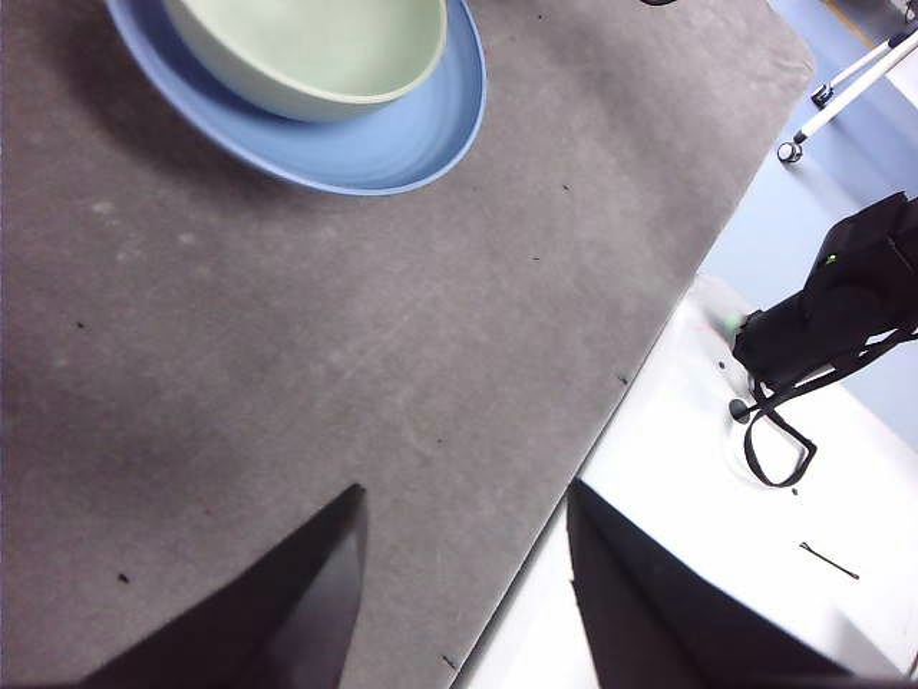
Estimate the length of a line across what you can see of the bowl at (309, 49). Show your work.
Physical span ~ 12.4 cm
Edge pixels: (200, 61), (438, 61)
Apparent span = 438 - 200 = 238 px
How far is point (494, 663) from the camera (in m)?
0.343
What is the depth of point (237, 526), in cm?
31.4
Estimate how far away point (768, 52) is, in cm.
76.3
